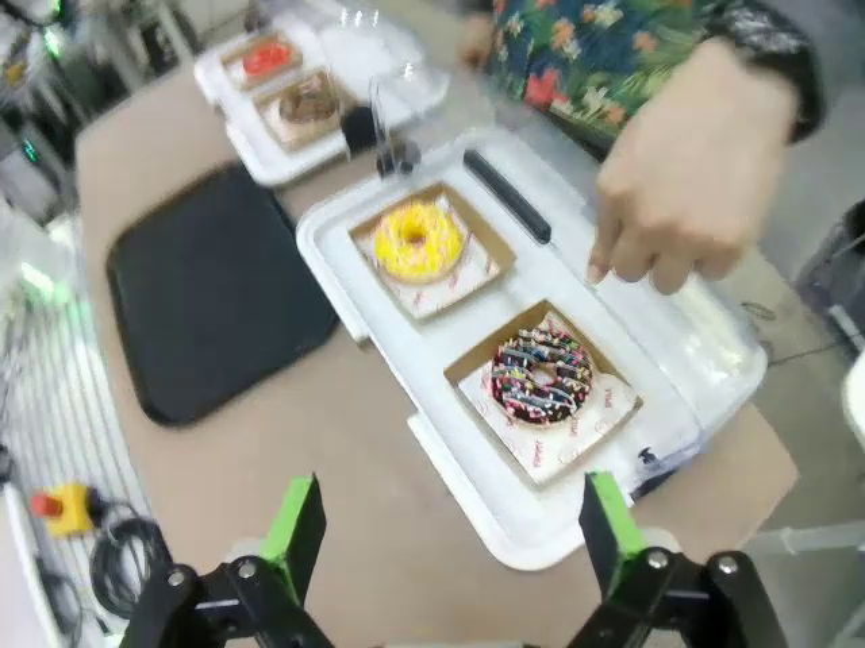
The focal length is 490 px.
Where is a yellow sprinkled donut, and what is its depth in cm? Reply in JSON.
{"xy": [419, 242], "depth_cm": 49.3}
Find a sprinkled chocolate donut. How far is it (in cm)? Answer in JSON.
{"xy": [538, 404], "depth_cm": 39.1}
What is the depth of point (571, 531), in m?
0.36
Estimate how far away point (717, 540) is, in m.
0.34
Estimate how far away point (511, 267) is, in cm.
48.0
